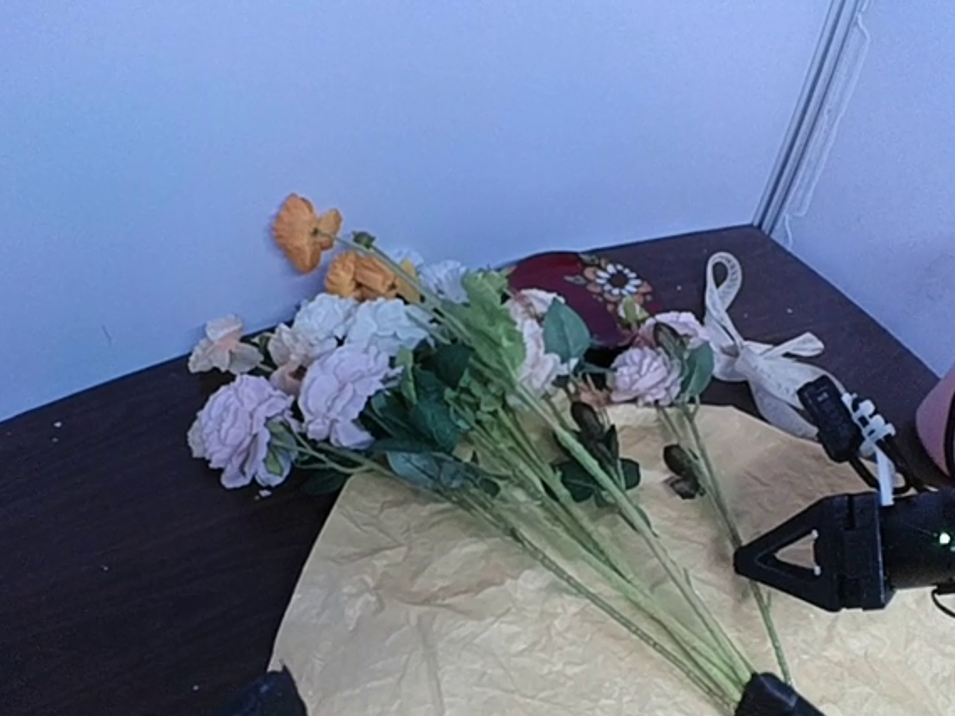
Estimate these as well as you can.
Would at least one of these be false in the camera view: 'the cream ribbon at (765,367) is left of the gripper', 'the gripper is right of the cream ribbon at (765,367)'?
yes
If the gripper moves left in the camera's view, relative to the cream ribbon at (765,367) is it heading away from it or toward it?
away from it
